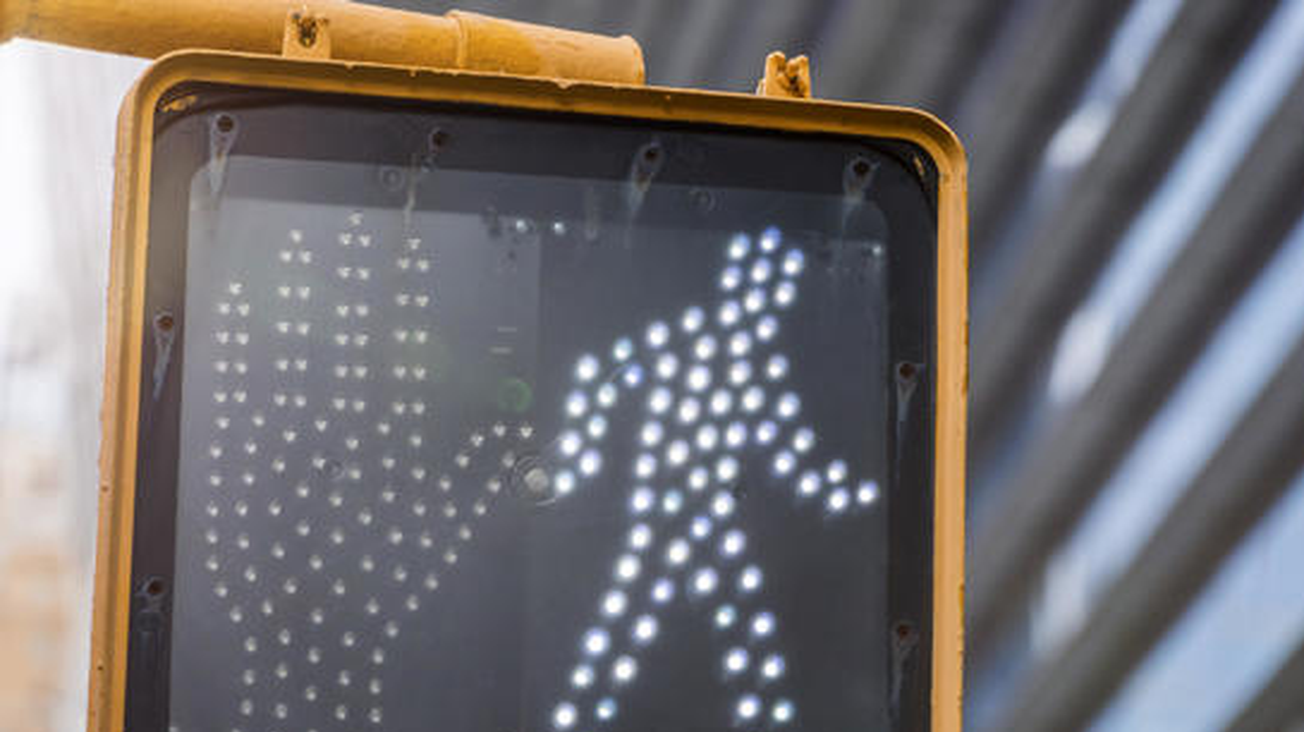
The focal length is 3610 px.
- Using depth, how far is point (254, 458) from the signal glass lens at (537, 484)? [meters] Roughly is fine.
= 0.15
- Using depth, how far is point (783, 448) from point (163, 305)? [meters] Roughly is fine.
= 0.34
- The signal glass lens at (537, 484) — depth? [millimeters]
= 1916
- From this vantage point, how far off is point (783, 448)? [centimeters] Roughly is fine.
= 194
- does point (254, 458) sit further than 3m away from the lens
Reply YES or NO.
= NO
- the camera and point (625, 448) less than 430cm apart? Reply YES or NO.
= YES
